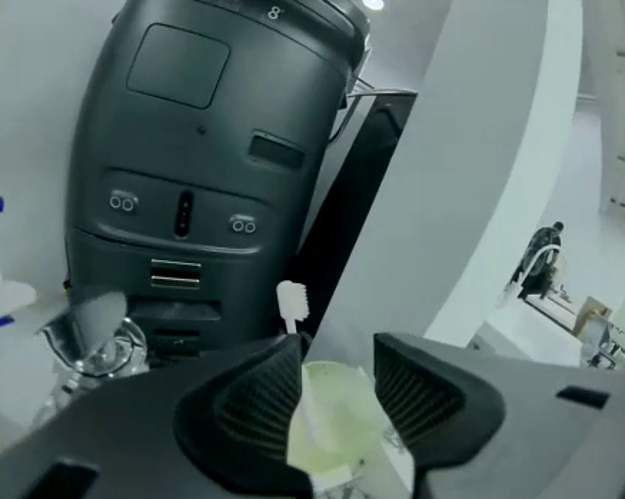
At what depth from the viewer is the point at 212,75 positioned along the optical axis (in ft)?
0.944

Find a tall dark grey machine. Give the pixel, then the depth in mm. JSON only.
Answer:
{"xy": [200, 140], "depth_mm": 337}

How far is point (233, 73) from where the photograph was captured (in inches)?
11.75

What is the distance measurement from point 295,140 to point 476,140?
333mm

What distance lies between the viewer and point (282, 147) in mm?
406

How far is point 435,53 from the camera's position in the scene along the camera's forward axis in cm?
29.2

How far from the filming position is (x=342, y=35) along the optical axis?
1.013 feet

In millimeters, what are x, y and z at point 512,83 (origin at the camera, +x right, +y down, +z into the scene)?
(262, -220, 162)

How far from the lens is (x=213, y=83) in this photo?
0.296m

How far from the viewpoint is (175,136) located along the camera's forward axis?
317 mm

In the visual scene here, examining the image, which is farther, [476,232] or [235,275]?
[235,275]

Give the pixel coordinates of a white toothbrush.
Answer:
(292,302)

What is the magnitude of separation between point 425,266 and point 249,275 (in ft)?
1.242

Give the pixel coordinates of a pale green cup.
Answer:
(338, 421)

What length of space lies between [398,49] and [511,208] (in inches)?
268.82

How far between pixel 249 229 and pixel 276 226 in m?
0.063

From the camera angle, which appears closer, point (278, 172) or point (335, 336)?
point (278, 172)

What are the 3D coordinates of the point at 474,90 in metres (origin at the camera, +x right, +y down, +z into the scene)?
(0.242, -0.242, 0.220)

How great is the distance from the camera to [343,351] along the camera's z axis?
451 mm

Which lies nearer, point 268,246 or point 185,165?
point 185,165
